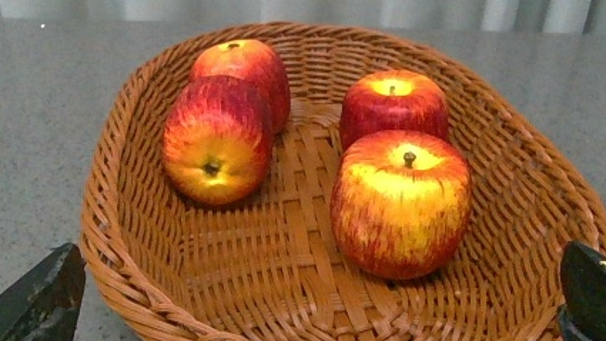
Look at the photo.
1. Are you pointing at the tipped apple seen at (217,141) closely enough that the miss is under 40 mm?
No.
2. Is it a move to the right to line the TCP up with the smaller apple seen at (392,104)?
Yes.
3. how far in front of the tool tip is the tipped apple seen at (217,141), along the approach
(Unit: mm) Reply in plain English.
Along the gripper's pointing direction, the tipped apple seen at (217,141) lies ahead of the fingertips by 191 mm.
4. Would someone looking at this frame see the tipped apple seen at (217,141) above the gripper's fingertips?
Yes.
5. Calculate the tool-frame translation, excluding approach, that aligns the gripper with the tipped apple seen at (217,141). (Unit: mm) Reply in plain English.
The in-plane displacement from the gripper axis to the tipped apple seen at (217,141) amounts to 33 mm to the left and 91 mm down.
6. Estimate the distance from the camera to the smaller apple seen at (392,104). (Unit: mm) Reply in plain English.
The smaller apple seen at (392,104) has a depth from the camera of 330 mm.
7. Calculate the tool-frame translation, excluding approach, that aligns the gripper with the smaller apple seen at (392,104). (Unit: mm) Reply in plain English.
To center the smaller apple seen at (392,104) on the tool axis, the gripper moves 67 mm to the right and 82 mm down.
